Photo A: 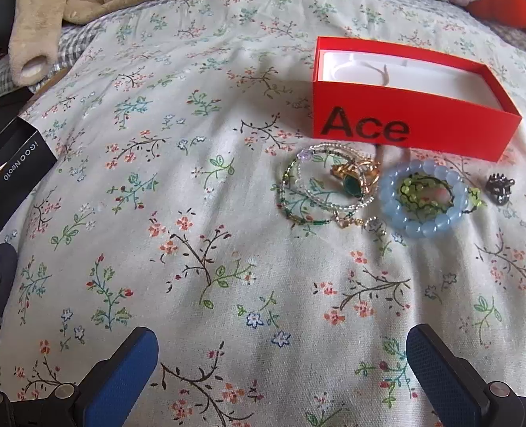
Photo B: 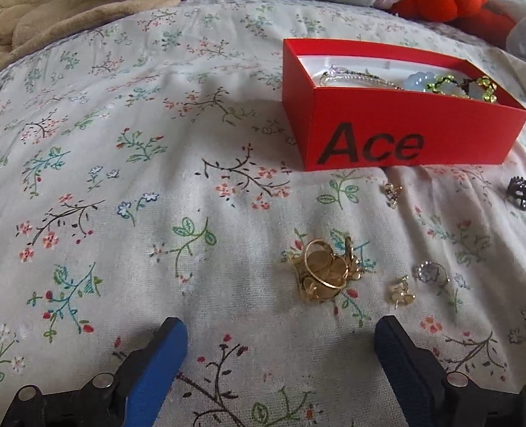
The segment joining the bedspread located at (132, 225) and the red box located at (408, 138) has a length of 16.9 cm.
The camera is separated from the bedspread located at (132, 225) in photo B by 13.9 cm.
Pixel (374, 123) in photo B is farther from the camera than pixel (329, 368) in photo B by 5.7 cm.
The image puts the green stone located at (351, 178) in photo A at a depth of 20.2 cm.
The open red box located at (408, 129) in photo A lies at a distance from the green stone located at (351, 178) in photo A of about 6.9 cm.
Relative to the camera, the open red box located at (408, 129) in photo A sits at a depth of 20.8 cm.
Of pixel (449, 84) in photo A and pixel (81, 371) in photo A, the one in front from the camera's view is pixel (81, 371) in photo A.
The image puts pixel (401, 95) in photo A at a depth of 18.5 cm.
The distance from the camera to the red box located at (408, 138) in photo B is 16.4 cm.
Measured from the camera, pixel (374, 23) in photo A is 38.6 cm away.
